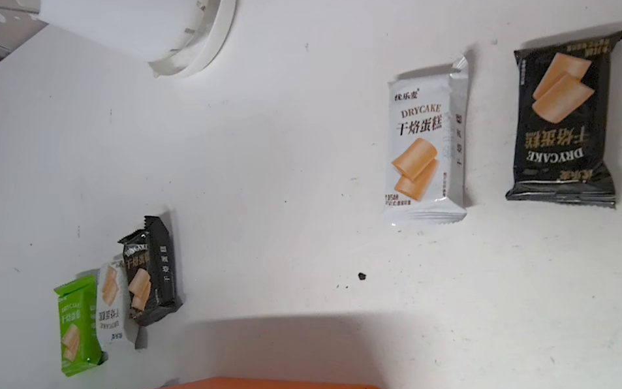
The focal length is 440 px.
1. Guess how far the surface at column 436, row 196 is from the lens.
Roughly 23.3 cm
2. More than 50 cm between the camera and the surface at column 600, row 8? Answer yes or no.
No
3. Tell me which of the surface at column 156, row 183 and the surface at column 83, row 12 is more distant from the lens.
The surface at column 156, row 183
4. depth from camera for the surface at column 599, row 72
Roughly 18.5 cm
